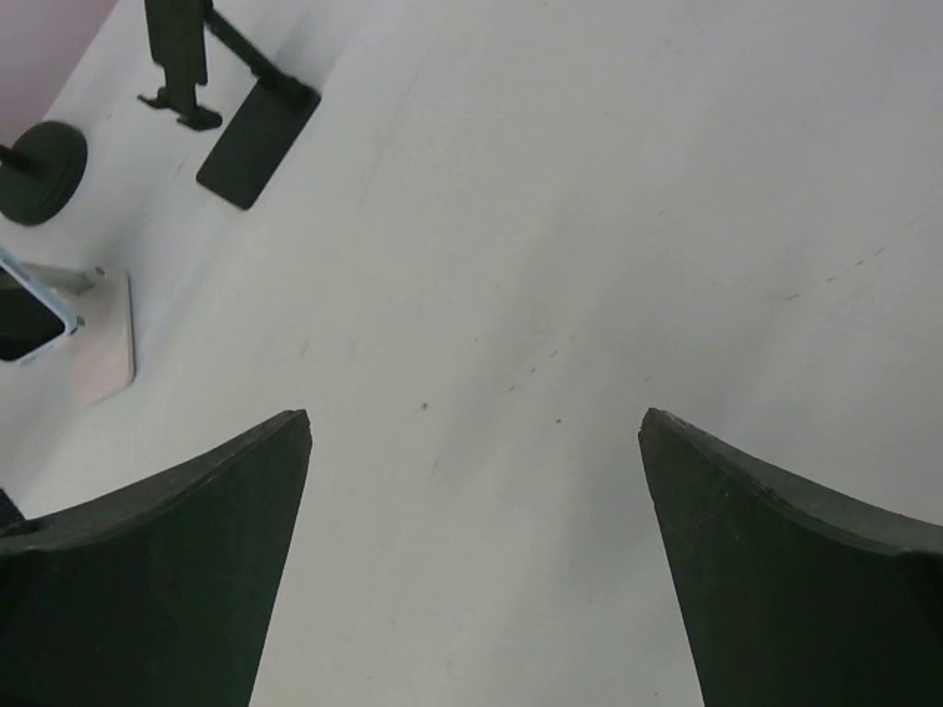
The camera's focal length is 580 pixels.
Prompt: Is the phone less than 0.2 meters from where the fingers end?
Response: no

